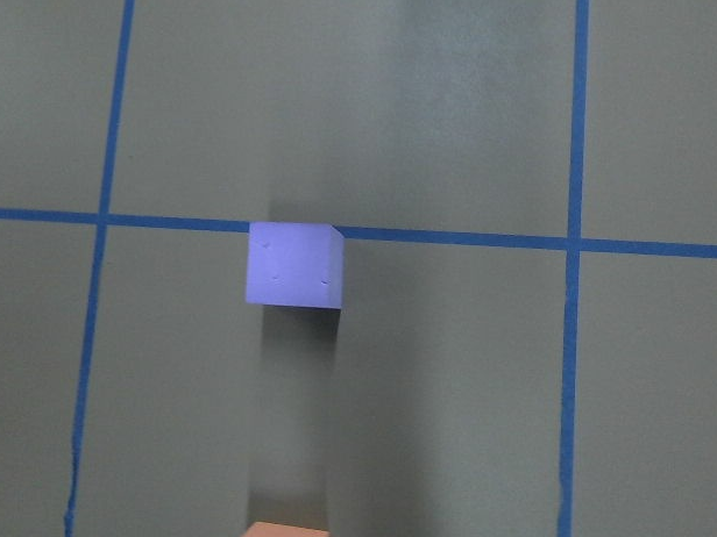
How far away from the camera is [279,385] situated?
43.3cm

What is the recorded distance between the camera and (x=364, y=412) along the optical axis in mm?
423

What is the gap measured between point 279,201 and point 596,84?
0.27 meters

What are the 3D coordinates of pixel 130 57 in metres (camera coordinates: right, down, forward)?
(-0.202, -0.187, 0.474)

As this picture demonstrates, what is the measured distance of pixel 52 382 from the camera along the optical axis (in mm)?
458

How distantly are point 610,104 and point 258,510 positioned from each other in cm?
42.4

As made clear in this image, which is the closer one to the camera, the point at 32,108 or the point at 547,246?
the point at 547,246

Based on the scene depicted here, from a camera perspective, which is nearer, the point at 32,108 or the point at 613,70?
the point at 613,70

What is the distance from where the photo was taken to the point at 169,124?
464 mm

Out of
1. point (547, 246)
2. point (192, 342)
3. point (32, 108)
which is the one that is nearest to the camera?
point (547, 246)

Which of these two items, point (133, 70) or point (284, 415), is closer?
point (284, 415)

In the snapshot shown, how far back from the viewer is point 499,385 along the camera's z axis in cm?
41.2

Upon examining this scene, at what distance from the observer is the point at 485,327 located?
417 millimetres

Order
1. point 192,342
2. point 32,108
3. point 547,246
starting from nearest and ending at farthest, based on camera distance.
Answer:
1. point 547,246
2. point 192,342
3. point 32,108

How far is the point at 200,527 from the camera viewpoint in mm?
431

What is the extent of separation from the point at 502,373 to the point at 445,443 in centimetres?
6.9

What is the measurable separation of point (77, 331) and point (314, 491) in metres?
0.24

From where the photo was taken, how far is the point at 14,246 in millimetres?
473

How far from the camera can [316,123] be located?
0.45 metres

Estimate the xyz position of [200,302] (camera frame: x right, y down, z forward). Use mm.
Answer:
(-131, 29, 447)

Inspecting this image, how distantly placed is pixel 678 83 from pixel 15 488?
633mm

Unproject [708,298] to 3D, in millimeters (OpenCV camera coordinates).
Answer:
(261, 22, 399)

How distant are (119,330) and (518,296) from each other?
0.33 meters
